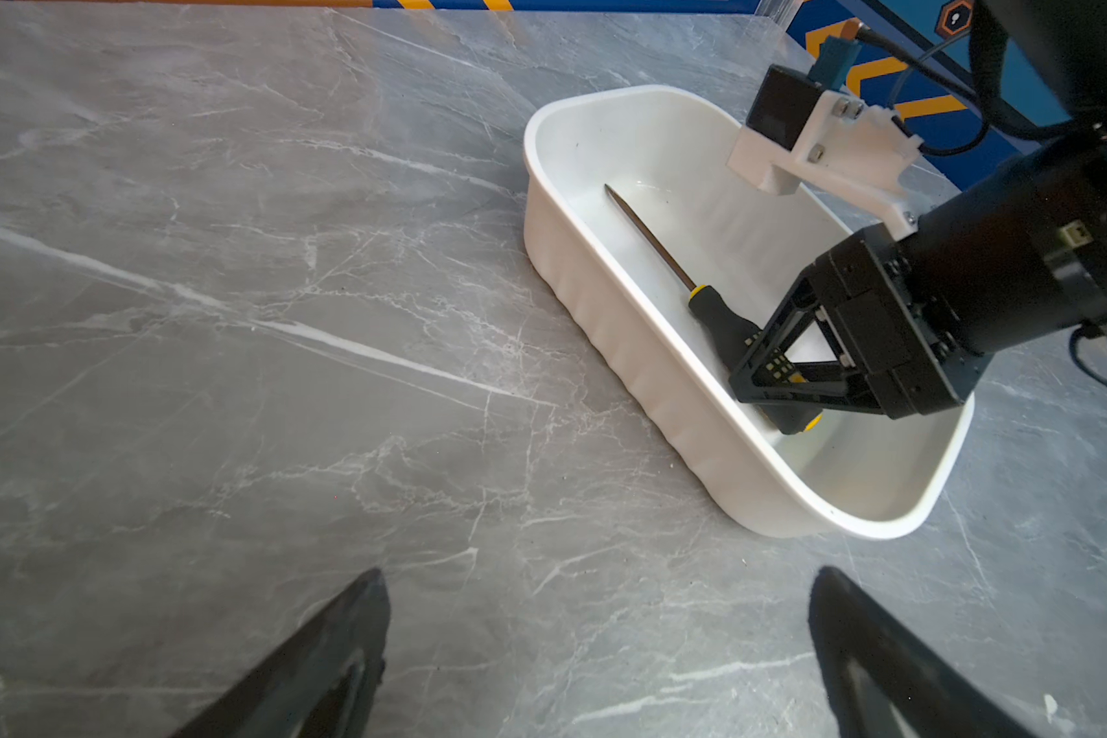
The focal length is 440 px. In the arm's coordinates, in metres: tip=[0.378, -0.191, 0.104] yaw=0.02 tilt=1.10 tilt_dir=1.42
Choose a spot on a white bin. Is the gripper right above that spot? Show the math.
White bin: pixel (771, 486)
Where the gripper would land: (529, 630)
Offset right in the picture ≈ 0.084 m
Offset up in the picture ≈ 0.044 m
Picture right, in the arm's axes = (cos(yaw), sin(yaw)) = (cos(0.02), sin(0.02)) = (1.000, 0.020)
Picture up, in the arm's axes = (-sin(yaw), cos(yaw)) = (-0.020, 1.000)
Move = offset right * picture right + offset up * picture up = 0.084 * (1.000, 0.020) + 0.044 * (-0.020, 1.000) = (0.083, 0.046) m
New position = tip + move = (0.378, -0.191) + (0.083, 0.046) = (0.461, -0.145) m
Length of the move = sqrt(0.083^2 + 0.046^2) = 0.095 m
Lined up (within 0.02 m)? 0.095 >= 0.02, so no
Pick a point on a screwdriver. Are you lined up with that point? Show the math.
Screwdriver: pixel (732, 332)
Where the gripper would land: (529, 630)
Offset right in the picture ≈ 0.105 m
Offset up in the picture ≈ 0.144 m
Picture right, in the arm's axes = (cos(yaw), sin(yaw)) = (cos(0.02), sin(0.02)) = (1.000, 0.020)
Picture up, in the arm's axes = (-sin(yaw), cos(yaw)) = (-0.020, 1.000)
Move = offset right * picture right + offset up * picture up = 0.105 * (1.000, 0.020) + 0.144 * (-0.020, 1.000) = (0.102, 0.146) m
New position = tip + move = (0.378, -0.191) + (0.102, 0.146) = (0.480, -0.045) m
Length of the move = sqrt(0.102^2 + 0.146^2) = 0.178 m
Lined up (within 0.02 m)? 0.178 >= 0.02, so no
